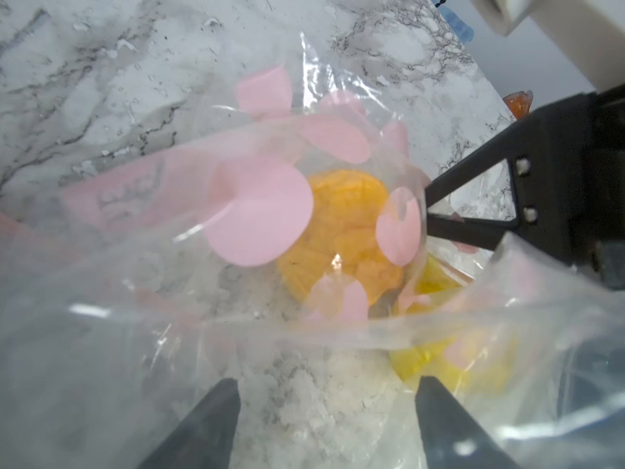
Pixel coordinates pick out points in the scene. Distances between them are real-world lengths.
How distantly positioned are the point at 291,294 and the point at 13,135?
14.3 centimetres

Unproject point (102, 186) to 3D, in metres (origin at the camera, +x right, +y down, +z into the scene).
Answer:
(-0.099, -0.021, 0.130)

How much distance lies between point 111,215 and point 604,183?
19.6 centimetres

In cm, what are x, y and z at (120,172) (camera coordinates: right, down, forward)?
(-9.5, -2.9, 13.5)

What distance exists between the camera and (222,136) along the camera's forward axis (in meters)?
0.16

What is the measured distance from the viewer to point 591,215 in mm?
92

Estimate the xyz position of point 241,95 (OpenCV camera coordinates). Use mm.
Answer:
(-47, -87, 180)

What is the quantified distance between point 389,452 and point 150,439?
121mm

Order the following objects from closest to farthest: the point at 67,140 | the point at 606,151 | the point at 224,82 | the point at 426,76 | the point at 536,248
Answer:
the point at 606,151
the point at 536,248
the point at 67,140
the point at 224,82
the point at 426,76

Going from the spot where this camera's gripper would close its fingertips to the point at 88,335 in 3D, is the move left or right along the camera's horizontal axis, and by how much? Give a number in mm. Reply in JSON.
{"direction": "left", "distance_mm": 96}

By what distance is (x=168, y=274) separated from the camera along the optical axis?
0.424 ft

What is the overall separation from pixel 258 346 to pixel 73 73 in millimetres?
161

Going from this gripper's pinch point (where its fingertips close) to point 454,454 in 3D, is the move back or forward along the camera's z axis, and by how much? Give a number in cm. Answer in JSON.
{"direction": "back", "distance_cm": 2.8}

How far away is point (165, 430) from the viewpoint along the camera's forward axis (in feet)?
0.37

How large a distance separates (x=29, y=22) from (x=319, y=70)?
17.2cm

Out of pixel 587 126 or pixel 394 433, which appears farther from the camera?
pixel 394 433

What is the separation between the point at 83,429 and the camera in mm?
102

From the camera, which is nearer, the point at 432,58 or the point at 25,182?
the point at 25,182

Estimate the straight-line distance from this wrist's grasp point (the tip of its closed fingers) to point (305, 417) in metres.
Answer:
0.05

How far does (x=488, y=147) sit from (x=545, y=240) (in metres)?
0.04

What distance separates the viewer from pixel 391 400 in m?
0.16

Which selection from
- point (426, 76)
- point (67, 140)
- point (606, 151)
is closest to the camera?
point (606, 151)

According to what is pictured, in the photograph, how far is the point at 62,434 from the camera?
9.9 cm

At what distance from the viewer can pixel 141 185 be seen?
136mm

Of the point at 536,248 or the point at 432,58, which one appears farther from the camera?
the point at 432,58

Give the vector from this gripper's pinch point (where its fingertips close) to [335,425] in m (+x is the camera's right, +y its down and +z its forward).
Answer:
(0.008, 0.044, 0.045)

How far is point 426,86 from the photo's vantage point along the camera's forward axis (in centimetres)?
28.9
